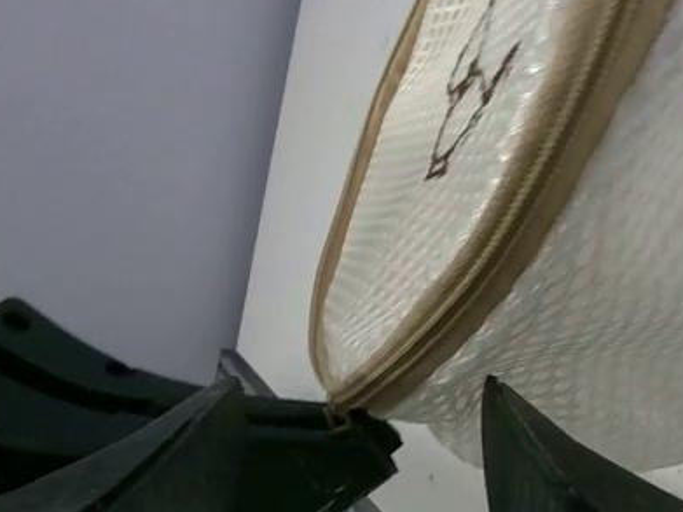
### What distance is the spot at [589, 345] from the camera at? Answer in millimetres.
The depth is 139 millimetres.

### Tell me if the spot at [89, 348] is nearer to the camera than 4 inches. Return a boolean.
false

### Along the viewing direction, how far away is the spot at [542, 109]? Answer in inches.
Somewhere near 4.7 inches.

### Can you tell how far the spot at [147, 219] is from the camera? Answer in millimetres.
I'd say 735 millimetres.

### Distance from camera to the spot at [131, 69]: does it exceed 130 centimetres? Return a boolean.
false

